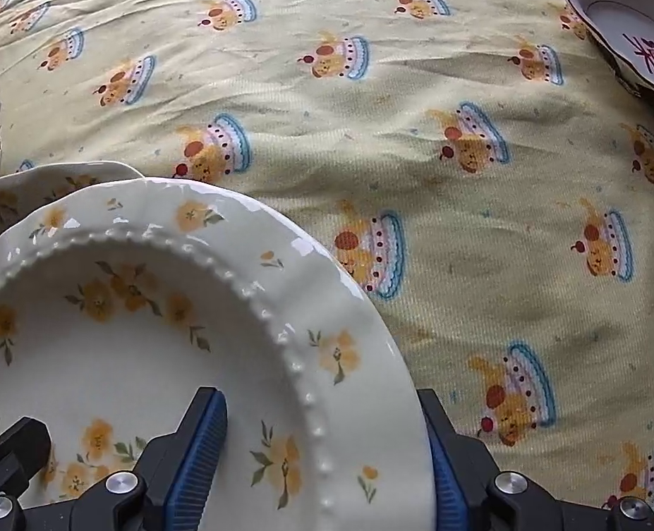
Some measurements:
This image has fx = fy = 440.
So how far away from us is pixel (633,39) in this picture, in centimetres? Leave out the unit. 22.5
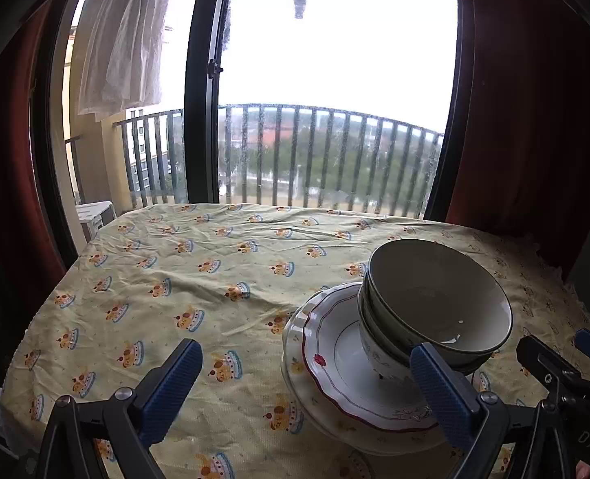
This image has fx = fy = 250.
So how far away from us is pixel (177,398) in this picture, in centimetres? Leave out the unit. 7.4
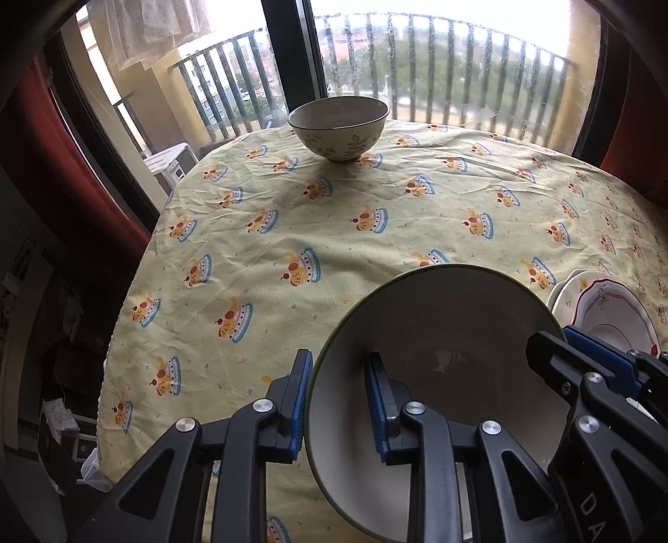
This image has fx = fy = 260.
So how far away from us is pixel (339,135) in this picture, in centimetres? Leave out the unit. 23.7
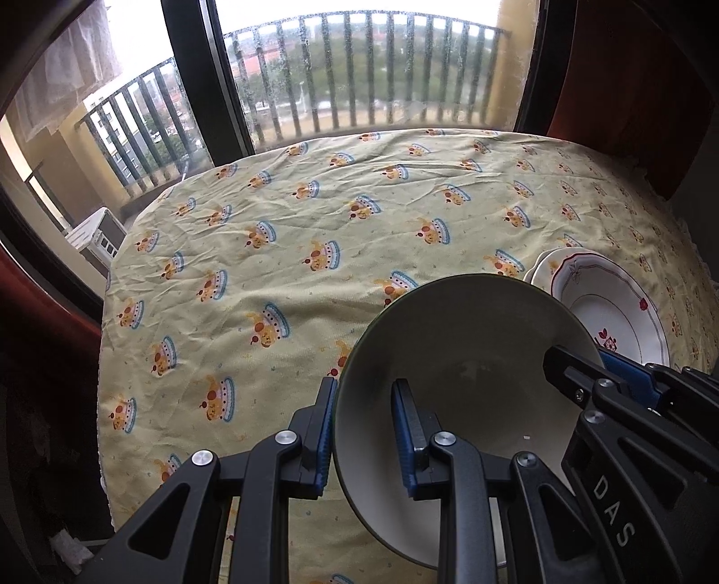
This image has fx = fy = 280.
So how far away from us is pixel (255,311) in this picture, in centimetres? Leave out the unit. 23.4
